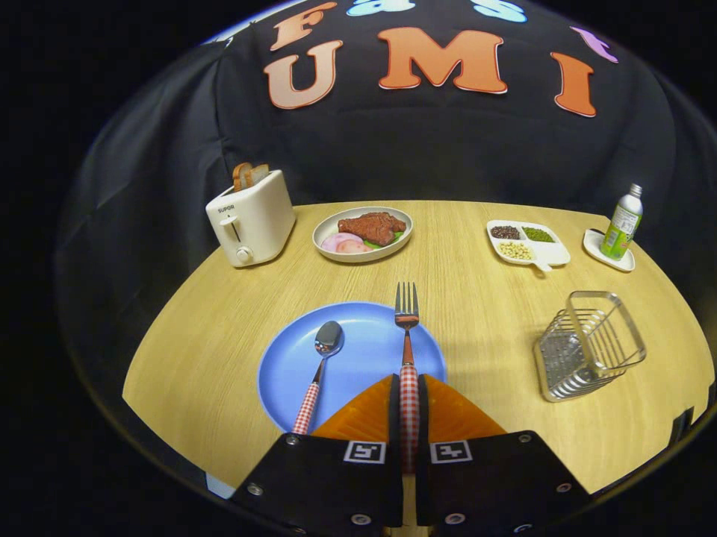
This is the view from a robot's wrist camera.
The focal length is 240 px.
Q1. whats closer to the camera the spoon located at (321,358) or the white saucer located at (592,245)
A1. The spoon, it seems.

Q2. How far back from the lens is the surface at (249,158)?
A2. About 76.5 cm from the camera.

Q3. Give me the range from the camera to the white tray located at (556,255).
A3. 32.7 cm from the camera.

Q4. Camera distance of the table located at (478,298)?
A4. Approximately 31.0 cm.

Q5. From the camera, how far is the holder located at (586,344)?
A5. Around 11.9 cm.

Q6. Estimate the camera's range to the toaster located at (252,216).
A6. About 39.9 cm.

